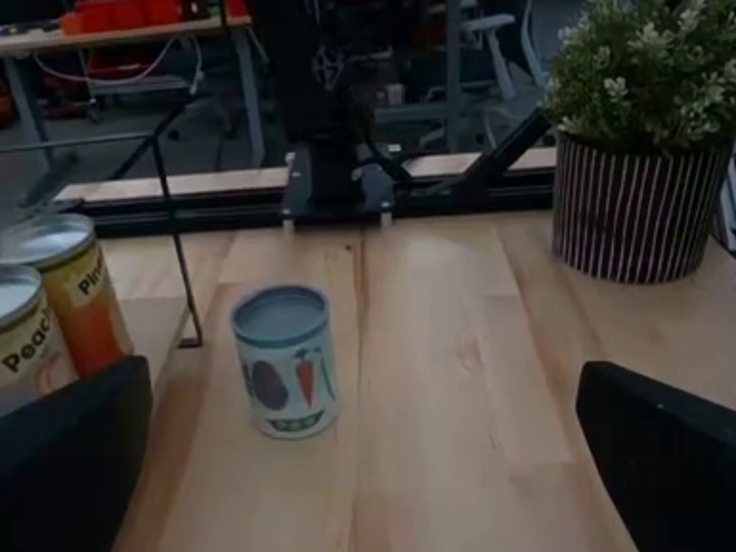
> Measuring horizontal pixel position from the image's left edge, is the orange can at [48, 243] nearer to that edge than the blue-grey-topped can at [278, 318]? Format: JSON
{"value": "yes"}
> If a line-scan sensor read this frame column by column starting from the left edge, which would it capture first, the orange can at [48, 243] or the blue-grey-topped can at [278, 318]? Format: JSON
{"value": "the orange can"}
